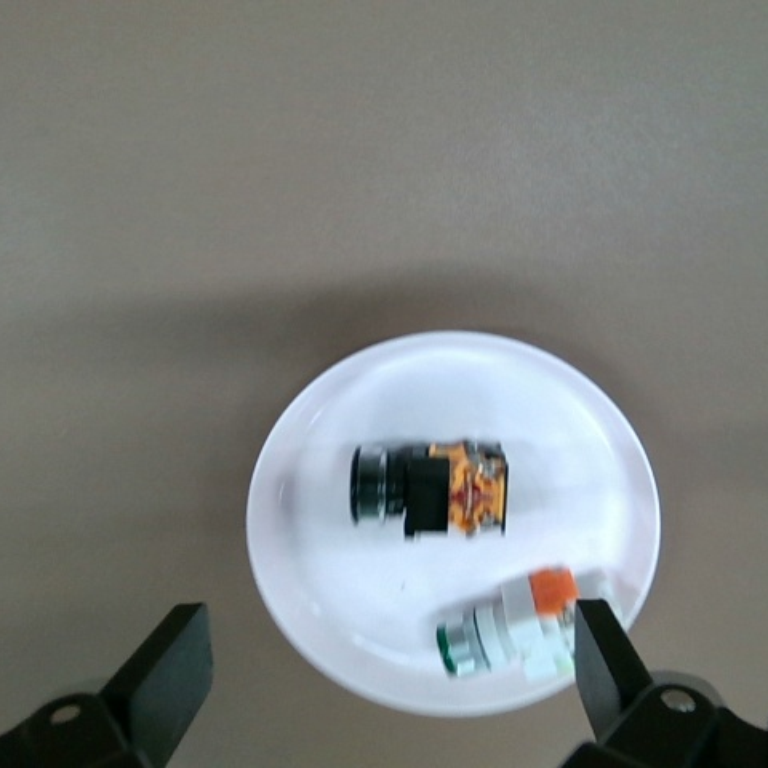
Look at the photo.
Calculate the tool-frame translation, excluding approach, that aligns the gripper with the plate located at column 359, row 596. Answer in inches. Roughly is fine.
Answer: 1 in left / 2 in down.
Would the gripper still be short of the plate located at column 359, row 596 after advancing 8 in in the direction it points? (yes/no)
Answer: No.
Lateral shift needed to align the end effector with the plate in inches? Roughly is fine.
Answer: 1 in left.
